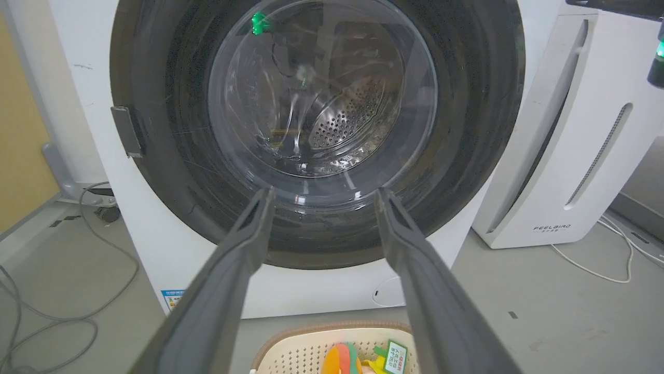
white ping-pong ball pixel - no white ping-pong ball in this image
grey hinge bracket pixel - [127, 129]
